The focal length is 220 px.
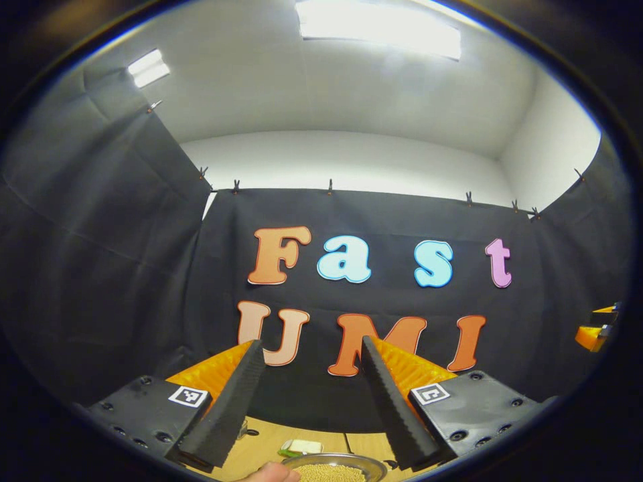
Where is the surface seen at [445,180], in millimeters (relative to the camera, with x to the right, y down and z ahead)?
(1303, -708, 1877)

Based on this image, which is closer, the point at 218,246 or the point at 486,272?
the point at 486,272

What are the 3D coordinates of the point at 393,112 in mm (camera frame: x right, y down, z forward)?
(817, -1587, 1841)

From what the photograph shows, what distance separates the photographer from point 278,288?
900 mm

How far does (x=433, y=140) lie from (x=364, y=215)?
2063 millimetres

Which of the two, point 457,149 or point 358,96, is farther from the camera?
point 457,149

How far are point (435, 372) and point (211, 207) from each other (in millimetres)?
1297

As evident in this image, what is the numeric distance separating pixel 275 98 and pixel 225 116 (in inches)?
28.63

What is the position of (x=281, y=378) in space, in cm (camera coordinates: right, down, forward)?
(-15.3, 65.1, 70.7)

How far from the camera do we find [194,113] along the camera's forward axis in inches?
73.13

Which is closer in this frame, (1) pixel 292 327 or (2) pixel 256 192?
(1) pixel 292 327

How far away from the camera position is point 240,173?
211.2cm

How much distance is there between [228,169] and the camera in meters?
2.146

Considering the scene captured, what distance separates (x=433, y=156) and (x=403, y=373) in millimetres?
2595

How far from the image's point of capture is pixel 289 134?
7.531 feet

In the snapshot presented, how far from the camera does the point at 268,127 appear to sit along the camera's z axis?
2301mm

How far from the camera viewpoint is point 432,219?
0.956 metres

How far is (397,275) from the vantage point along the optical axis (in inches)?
33.42

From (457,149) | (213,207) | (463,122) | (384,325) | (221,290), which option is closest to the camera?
(384,325)

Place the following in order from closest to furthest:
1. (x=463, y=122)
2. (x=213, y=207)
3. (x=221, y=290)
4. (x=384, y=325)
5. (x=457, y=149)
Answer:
(x=384, y=325), (x=221, y=290), (x=213, y=207), (x=463, y=122), (x=457, y=149)

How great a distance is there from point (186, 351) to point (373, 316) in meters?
0.830

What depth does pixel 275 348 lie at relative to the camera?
76.5 cm

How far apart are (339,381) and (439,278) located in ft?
2.071
